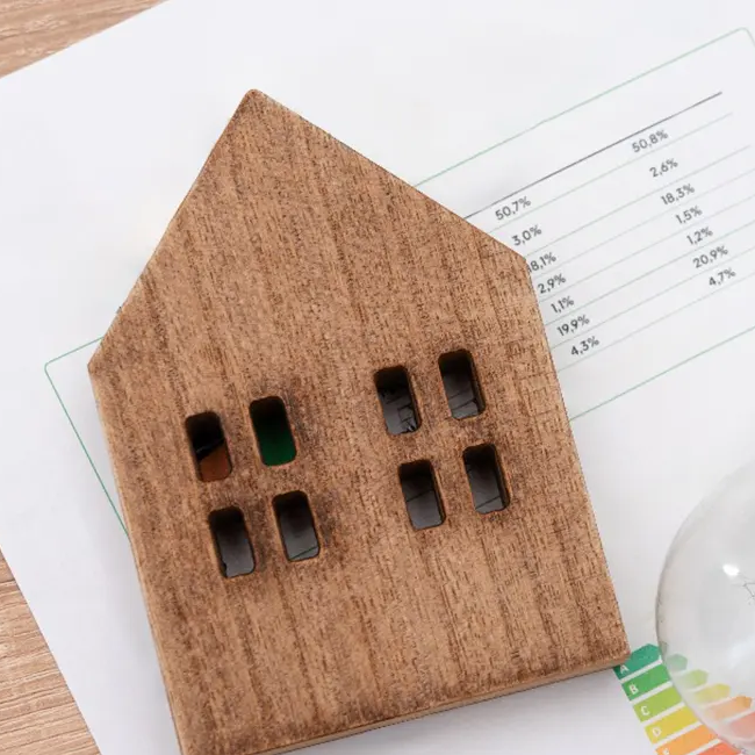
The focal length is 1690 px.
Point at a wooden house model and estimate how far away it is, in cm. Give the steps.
Location: (344, 455)
Edge pixels: (253, 93), (407, 714)
Apparent span = √((407 - 253)² + (714 - 93)²) = 640 px
True span ≈ 12.8 cm
Distance = focal length × true span / apparent span = 1690 × 12.8 / 640 = 33.8 cm
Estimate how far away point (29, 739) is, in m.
0.354
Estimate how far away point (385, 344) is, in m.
0.341
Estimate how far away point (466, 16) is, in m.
0.374
